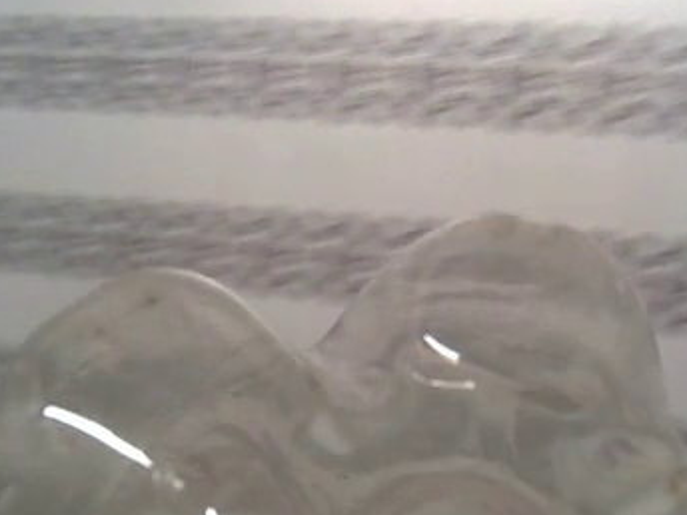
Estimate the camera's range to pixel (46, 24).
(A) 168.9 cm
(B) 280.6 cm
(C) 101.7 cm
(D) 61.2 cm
D
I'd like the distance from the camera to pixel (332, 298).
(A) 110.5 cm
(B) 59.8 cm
B
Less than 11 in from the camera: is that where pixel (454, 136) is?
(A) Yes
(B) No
B
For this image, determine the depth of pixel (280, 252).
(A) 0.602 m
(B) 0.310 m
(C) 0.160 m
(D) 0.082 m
A
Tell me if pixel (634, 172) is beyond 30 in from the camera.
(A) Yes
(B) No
B
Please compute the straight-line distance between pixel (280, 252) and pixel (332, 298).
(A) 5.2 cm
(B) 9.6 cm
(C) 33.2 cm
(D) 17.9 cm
A
